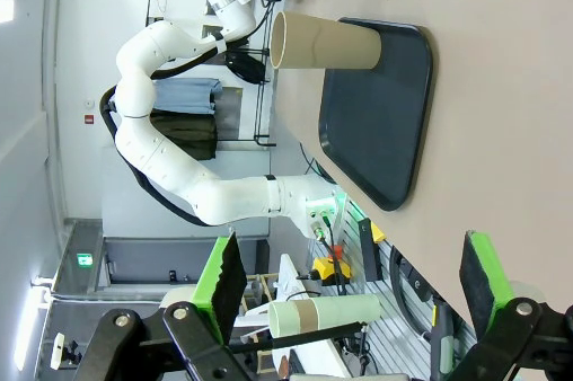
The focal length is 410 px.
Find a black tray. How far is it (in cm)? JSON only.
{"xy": [372, 113], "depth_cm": 64.5}
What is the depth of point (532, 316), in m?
0.09
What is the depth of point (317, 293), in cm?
106.8
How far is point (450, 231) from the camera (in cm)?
46.4
